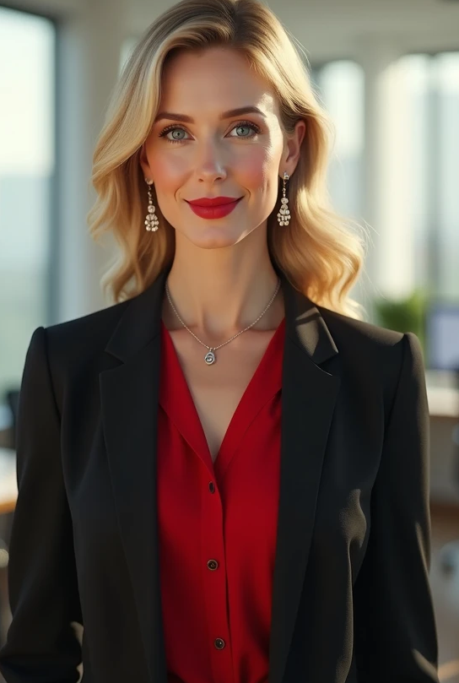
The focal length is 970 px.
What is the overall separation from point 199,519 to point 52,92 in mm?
5093

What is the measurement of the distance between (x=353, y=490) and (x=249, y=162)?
1.57ft

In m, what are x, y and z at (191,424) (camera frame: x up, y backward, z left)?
(-0.12, -1.42, 0.06)

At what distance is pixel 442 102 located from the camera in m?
7.55

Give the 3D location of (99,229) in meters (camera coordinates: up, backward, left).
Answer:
(0.19, -1.66, 0.22)

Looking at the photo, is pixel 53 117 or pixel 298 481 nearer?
pixel 298 481

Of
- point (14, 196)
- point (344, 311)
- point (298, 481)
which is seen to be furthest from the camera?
point (14, 196)

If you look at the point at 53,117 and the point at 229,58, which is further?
the point at 53,117

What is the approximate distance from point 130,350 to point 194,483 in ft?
0.73

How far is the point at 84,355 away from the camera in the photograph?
4.73ft

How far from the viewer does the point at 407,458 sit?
4.53 feet

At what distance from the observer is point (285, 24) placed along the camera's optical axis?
6.77 metres

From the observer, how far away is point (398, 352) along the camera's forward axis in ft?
4.66

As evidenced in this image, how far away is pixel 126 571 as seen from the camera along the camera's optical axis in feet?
4.37

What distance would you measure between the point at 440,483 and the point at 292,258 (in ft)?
18.5

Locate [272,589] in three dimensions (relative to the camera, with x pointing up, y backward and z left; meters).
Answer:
(-0.34, -1.32, -0.06)

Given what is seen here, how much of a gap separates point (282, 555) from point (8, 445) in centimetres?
424

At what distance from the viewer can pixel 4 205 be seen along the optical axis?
5.76m

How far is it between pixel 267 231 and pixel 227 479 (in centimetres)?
46

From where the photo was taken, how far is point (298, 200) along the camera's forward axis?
1.60 m

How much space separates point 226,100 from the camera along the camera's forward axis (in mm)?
1360

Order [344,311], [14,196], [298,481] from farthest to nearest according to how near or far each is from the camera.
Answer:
[14,196]
[344,311]
[298,481]

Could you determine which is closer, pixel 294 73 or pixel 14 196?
pixel 294 73
